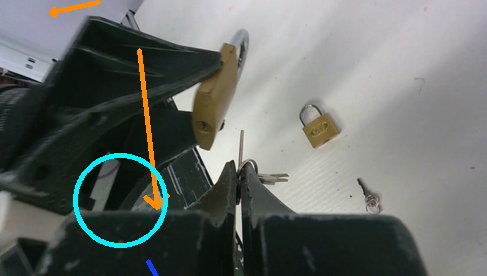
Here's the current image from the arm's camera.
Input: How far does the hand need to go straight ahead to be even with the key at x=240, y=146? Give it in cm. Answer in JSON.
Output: {"estimate_cm": 15.0}
